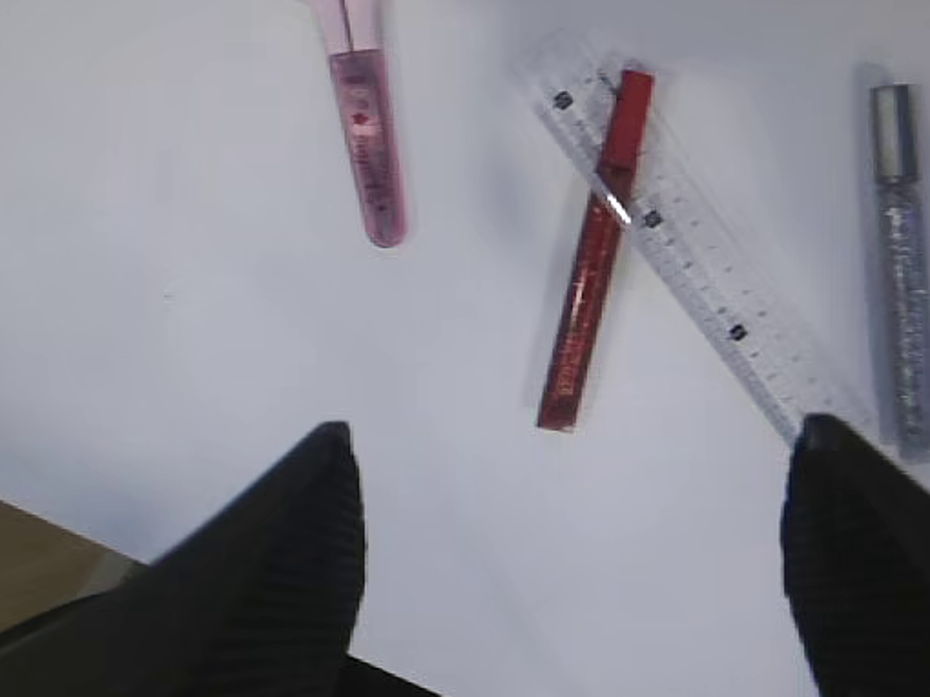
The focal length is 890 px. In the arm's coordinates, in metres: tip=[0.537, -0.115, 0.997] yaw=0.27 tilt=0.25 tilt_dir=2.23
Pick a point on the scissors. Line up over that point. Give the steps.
Scissors: at (354, 73)
Spot straight below the gripper: (609, 219)
Error right in the image ≈ -0.089 m
Error up in the image ≈ 0.049 m
Image right, in the arm's axes = (cos(yaw), sin(yaw)) = (cos(0.27), sin(0.27)) = (0.964, 0.267)
Image up, in the arm's axes = (-sin(yaw), cos(yaw)) = (-0.267, 0.964)
Move = error right × image right + error up × image up = -0.089 × (0.964, 0.267) + 0.049 × (-0.267, 0.964) = (-0.099, 0.023) m
Goal = tip + move = (0.537, -0.115) + (-0.099, 0.023) = (0.438, -0.092) m
Length of the move = √((-0.099)² + 0.023²) = 0.102 m
Lined up already (within 0.02 m)? 0.102 ≥ 0.02, so no
